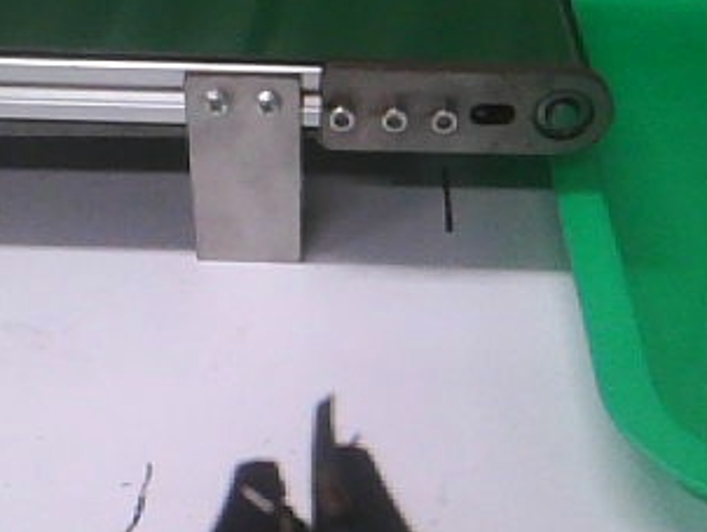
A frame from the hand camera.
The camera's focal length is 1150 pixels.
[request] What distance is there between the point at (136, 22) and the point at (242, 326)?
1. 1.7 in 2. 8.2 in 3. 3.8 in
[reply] 3.
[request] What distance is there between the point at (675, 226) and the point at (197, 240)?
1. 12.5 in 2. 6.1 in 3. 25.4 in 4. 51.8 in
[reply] 2.
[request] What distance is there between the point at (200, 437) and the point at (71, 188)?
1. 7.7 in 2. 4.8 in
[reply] 2.
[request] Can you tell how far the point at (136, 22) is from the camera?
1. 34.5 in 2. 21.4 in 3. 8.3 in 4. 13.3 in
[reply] 4.
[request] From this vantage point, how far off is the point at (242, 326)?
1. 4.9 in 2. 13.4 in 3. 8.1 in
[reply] 2.
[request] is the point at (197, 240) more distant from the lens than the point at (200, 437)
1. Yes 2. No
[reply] 1.
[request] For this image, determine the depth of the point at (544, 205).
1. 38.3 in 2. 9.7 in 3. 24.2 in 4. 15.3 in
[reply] 4.
